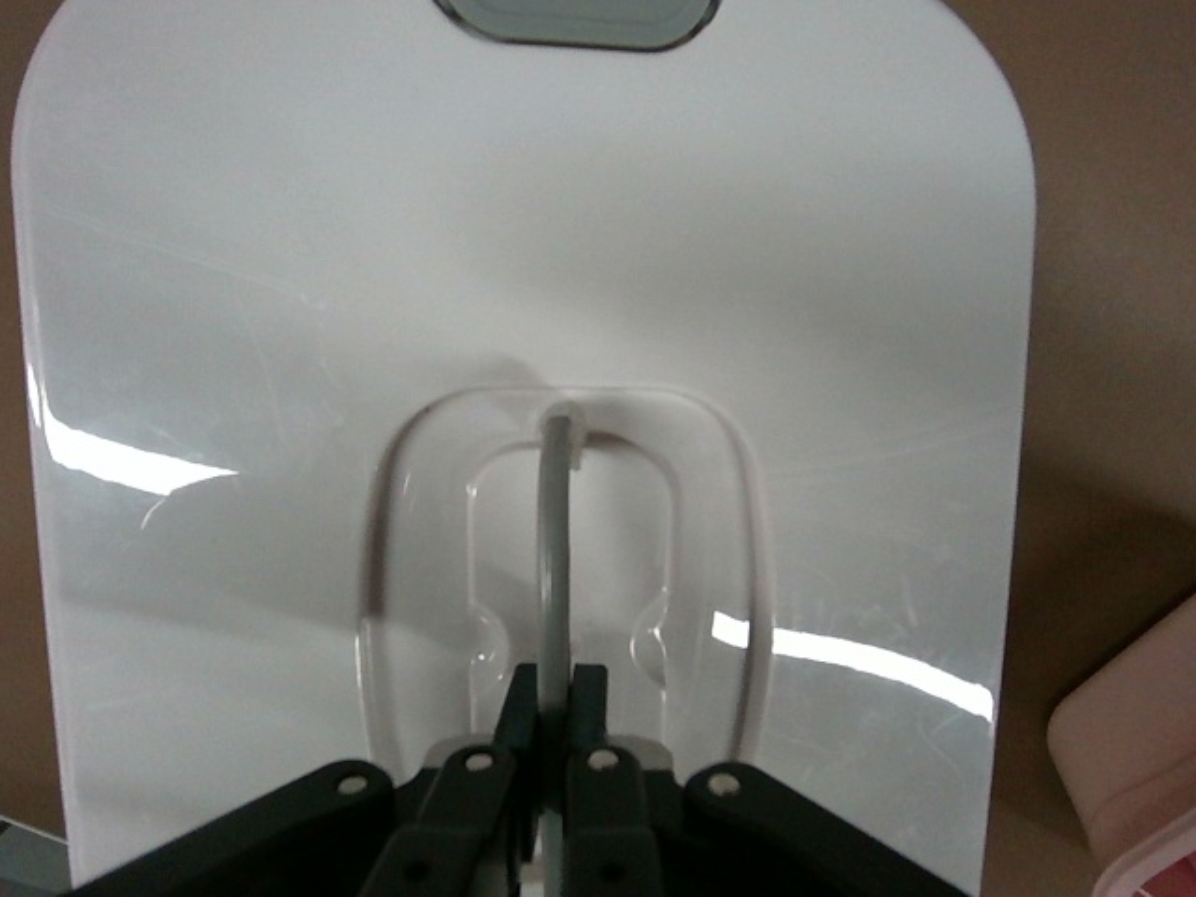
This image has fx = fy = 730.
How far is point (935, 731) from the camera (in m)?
0.180
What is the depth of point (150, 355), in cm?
15.6
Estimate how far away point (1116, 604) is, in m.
0.465
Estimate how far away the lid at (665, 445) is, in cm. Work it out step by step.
True size ≈ 22.4 cm
Edge pixels: (32, 445), (1019, 445)
Apparent size = 1019 - 32 = 987 px
Depth = focal length · true size / apparent size = 730 · 22.4 / 987 = 16.6 cm
